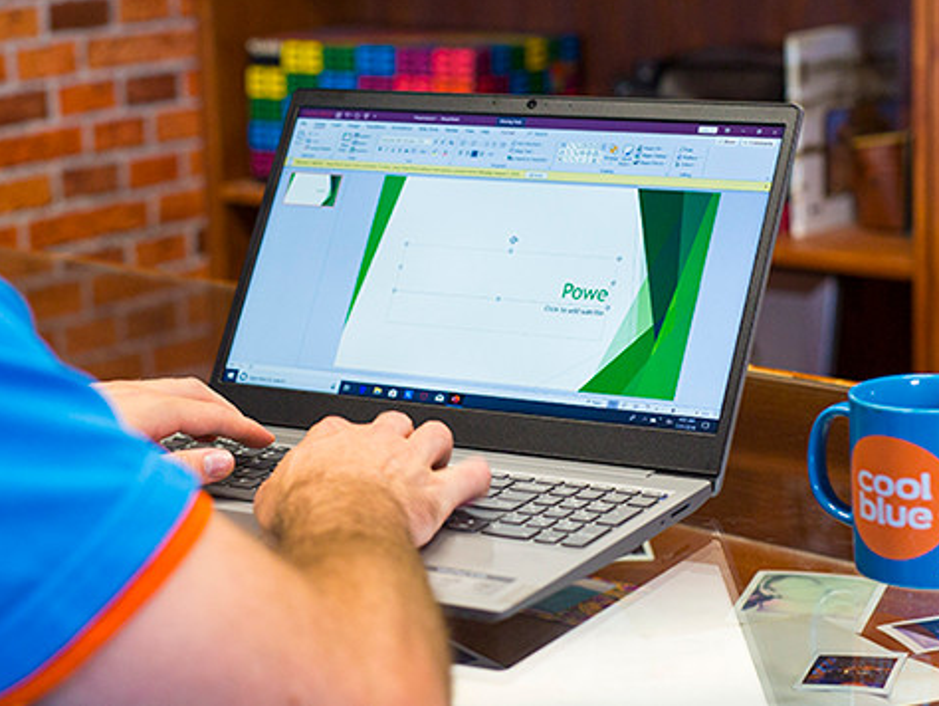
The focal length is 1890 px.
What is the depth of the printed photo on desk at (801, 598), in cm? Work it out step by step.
Edges: (745, 588), (876, 606)
Physical size ≈ 7.8 cm
Size in the image = √((876 - 745)² + (606 - 588)²) = 132 px
Distance = focal length × physical size / size in the image = 1890 × 7.8 / 132 = 111.7 cm
